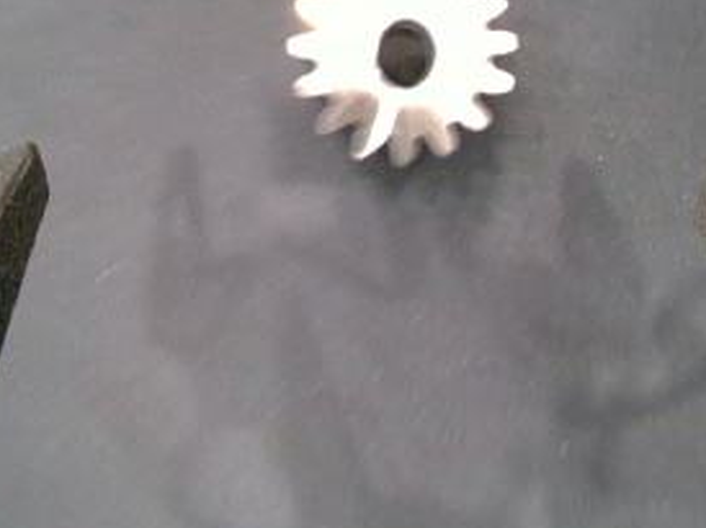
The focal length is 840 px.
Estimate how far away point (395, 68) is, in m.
0.197
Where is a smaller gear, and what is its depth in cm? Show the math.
Location: (400, 42)
Edges: (304, 75), (494, 28)
Size in the image = √((494 − 304)² + (75 − 28)²) = 196 px
Real size ≈ 4.5 cm
Distance = focal length × real size ÷ size in the image = 840 × 4.5 ÷ 196 = 19.3 cm
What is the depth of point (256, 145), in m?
0.230
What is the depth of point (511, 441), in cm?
23.7
